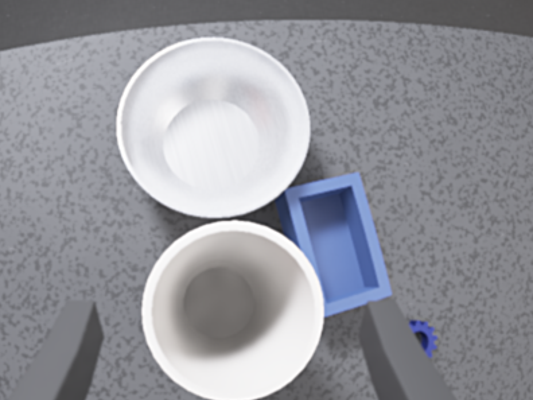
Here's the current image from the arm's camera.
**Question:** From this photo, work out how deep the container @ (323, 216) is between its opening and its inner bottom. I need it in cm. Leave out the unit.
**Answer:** 2.3

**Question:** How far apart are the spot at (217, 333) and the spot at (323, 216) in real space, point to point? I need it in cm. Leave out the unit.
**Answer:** 9.6

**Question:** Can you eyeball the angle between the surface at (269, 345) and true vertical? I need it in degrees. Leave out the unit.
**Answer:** 6

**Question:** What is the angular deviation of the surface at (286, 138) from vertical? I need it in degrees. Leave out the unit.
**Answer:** 34

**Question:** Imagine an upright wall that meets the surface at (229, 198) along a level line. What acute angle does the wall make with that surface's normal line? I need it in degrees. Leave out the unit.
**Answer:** 45

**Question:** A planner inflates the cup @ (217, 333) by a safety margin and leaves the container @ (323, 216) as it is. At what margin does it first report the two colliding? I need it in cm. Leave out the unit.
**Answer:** 2.2

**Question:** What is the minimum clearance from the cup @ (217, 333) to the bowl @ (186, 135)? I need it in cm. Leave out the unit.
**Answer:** 1.7

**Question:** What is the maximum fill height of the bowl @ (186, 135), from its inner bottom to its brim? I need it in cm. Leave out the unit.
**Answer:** 3.8

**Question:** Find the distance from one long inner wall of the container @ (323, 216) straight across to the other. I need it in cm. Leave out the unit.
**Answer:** 3.4

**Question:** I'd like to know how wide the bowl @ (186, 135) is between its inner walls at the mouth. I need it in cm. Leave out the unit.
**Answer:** 10.3

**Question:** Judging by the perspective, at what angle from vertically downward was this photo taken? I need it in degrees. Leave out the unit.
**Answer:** 15

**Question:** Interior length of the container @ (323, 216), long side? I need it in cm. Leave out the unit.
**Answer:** 6.1

